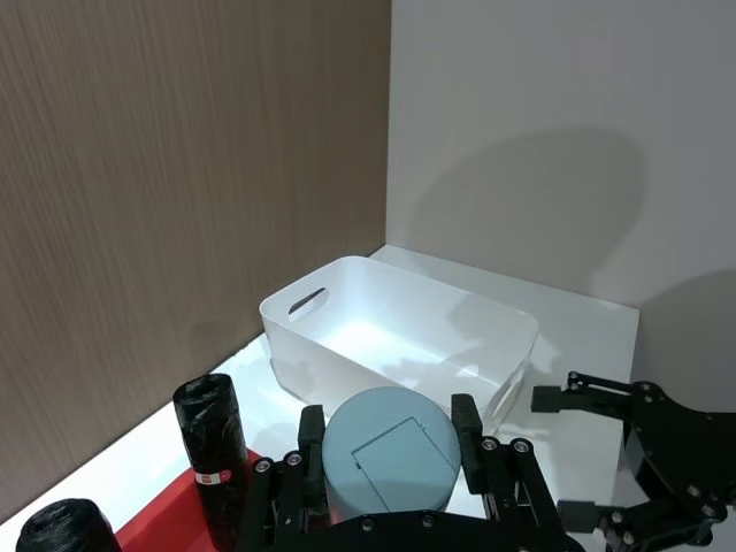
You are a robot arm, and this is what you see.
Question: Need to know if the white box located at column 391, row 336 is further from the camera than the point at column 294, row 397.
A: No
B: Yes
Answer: B

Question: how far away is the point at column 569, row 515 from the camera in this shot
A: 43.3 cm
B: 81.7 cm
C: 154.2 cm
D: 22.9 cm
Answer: D

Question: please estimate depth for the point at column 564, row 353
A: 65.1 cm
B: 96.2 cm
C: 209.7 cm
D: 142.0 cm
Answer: A

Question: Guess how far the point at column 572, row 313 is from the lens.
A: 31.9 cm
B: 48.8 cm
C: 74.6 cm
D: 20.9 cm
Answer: C

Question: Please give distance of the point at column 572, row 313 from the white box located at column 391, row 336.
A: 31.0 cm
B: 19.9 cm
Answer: A

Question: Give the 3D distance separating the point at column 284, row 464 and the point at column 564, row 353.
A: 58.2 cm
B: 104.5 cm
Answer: A

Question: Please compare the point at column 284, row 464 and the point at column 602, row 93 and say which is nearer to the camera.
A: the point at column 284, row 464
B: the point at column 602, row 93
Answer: A

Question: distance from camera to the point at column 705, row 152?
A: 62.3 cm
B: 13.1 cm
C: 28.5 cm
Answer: A

